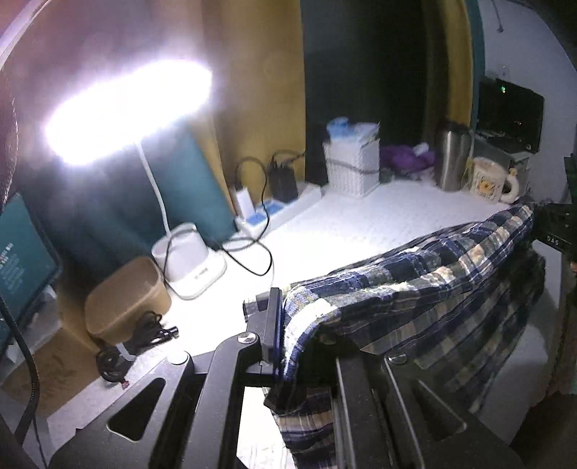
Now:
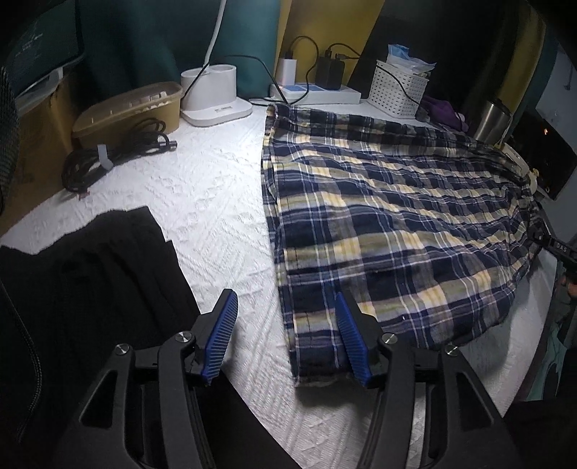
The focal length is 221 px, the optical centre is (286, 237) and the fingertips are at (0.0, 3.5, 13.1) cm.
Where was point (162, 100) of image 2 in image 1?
[150, 295]
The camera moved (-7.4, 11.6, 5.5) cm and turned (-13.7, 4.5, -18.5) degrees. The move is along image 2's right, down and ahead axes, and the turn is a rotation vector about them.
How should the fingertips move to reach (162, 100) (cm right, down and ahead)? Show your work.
Same point in image 1: (150, 295)
Lens distortion: too large to triangulate
Estimated depth ≈ 19.7 cm
Right of the camera ≈ -15.0 cm
Down from the camera ≈ -16.5 cm
Offset = (right, down, depth) - fingertips = (-15.0, -16.5, 19.7) - (0.0, 3.5, 13.1) = (-15.0, -20.0, 6.6) cm
Between the fingers? no
